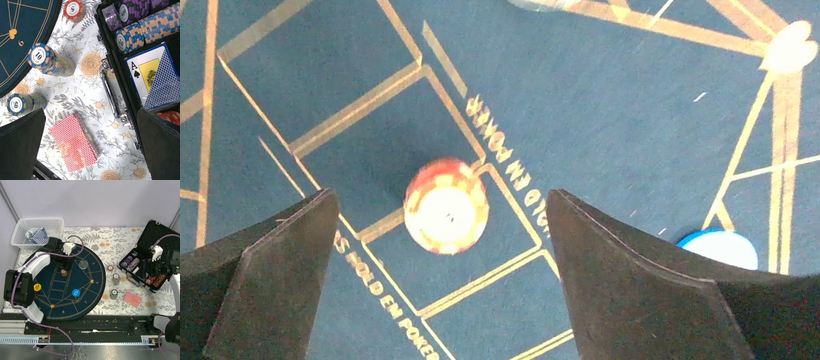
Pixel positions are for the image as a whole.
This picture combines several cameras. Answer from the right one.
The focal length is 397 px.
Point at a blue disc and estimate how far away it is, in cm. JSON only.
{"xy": [723, 248], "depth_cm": 22.6}
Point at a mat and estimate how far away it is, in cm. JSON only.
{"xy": [628, 131], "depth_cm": 21.2}
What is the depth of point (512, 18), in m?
0.20
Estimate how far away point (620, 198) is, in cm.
22.3
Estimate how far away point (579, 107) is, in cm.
20.9
